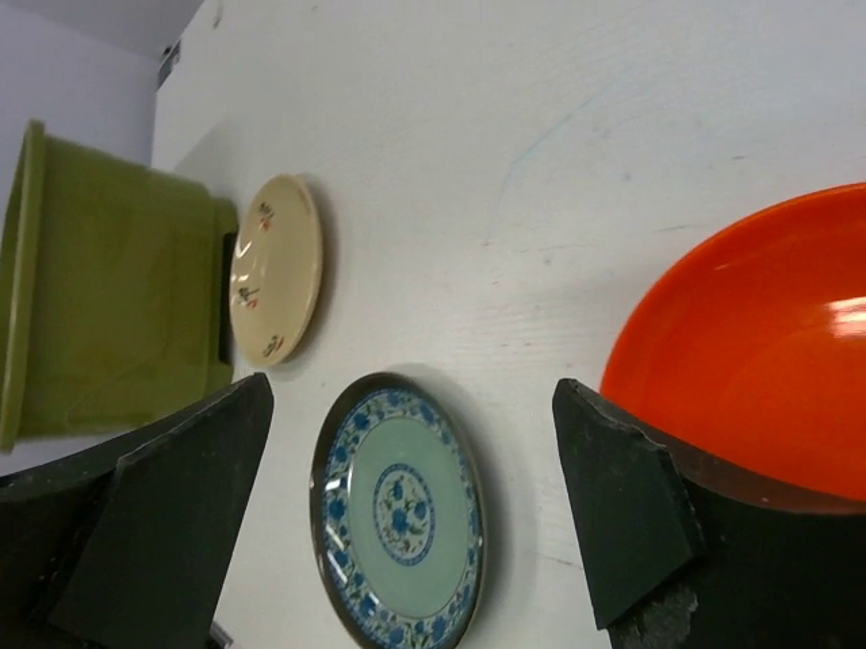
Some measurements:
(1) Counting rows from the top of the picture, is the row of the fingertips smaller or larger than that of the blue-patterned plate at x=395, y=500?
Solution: smaller
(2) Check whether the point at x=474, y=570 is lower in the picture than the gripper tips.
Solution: yes
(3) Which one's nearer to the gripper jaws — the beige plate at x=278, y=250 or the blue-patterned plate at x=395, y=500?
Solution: blue-patterned plate
